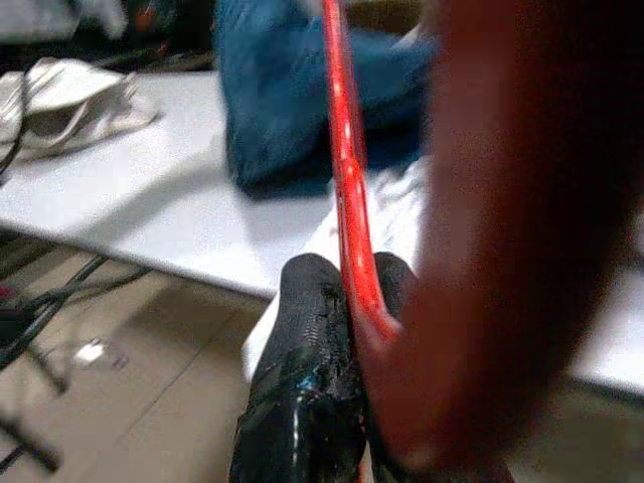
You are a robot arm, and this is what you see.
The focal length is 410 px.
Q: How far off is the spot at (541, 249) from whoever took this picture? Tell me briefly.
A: The estimated depth of the spot at (541, 249) from the camera is 5.4 centimeters.
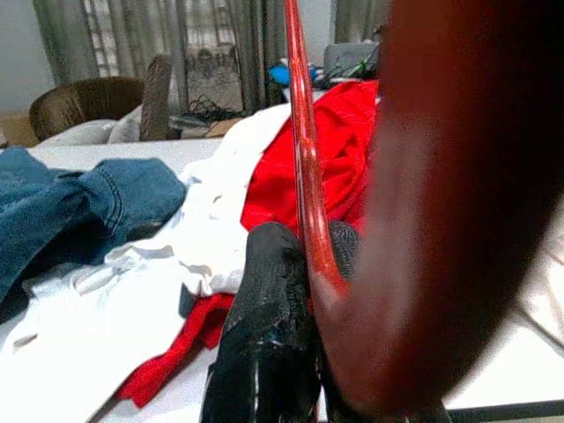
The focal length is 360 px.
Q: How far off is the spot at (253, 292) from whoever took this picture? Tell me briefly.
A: The estimated depth of the spot at (253, 292) from the camera is 6.8 centimeters.
